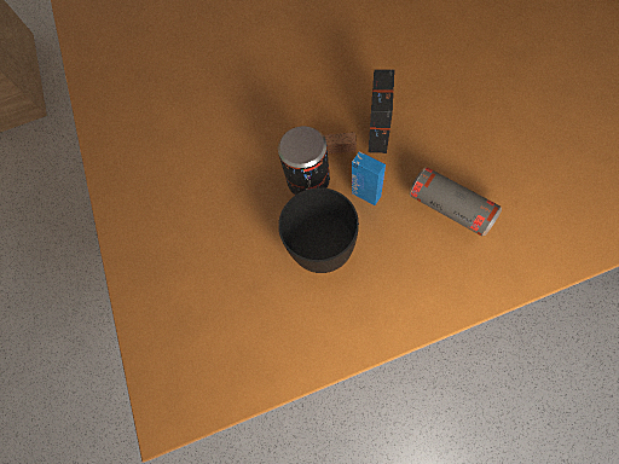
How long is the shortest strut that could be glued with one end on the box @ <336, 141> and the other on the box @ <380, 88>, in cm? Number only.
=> 2
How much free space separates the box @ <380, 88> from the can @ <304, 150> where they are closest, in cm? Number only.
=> 8
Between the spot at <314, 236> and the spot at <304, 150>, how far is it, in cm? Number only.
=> 14
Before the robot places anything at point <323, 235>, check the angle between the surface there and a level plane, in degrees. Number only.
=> 0
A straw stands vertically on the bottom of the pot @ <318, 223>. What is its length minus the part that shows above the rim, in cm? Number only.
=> 8
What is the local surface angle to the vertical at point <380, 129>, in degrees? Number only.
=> 0
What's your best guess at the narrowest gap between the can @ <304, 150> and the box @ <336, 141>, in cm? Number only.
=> 2
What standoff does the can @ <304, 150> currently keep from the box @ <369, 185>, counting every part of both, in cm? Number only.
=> 4
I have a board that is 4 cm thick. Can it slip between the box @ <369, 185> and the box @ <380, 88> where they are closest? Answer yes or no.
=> Yes.
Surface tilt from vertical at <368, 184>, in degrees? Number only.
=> 0
